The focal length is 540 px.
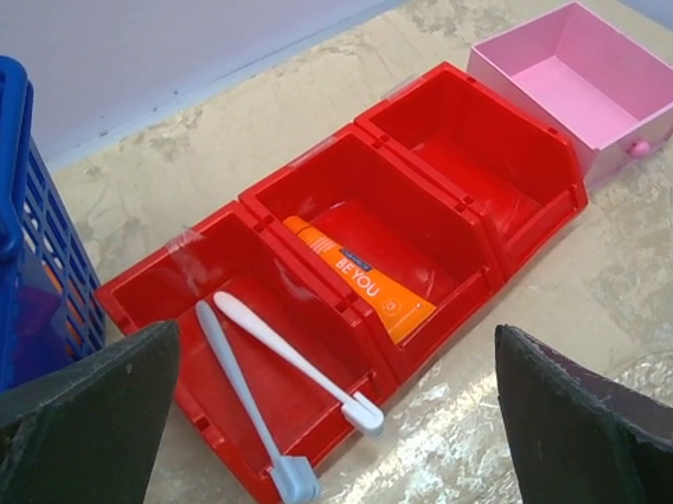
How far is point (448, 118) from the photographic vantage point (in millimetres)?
526

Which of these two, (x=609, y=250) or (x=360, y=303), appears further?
(x=609, y=250)

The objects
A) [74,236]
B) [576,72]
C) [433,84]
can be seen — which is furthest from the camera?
[576,72]

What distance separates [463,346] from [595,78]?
0.36m

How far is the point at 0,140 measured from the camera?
26.8cm

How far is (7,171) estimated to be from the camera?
0.26 metres

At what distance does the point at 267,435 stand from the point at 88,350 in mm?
140

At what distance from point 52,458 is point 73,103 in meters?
0.54

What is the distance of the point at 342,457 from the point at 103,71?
43.0cm

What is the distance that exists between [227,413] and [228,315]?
2.94 inches

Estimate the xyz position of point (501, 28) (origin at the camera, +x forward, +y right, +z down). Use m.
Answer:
(0.654, 0.204, -0.276)

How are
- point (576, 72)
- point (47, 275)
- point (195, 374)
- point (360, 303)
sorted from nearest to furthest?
point (47, 275) → point (360, 303) → point (195, 374) → point (576, 72)

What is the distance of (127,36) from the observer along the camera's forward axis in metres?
0.53

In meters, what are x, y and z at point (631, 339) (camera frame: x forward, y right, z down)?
(0.428, 0.241, 0.072)

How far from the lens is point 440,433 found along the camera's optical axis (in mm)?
391

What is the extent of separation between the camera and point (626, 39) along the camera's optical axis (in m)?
0.53

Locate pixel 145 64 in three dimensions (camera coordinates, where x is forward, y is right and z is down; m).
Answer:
(0.566, -0.197, -0.194)

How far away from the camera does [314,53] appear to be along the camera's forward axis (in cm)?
63.0

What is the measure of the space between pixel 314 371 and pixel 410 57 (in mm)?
409

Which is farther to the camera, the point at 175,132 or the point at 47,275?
the point at 175,132

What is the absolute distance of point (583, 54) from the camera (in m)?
0.58

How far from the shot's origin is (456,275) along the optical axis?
0.45m

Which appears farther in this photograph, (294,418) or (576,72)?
(576,72)
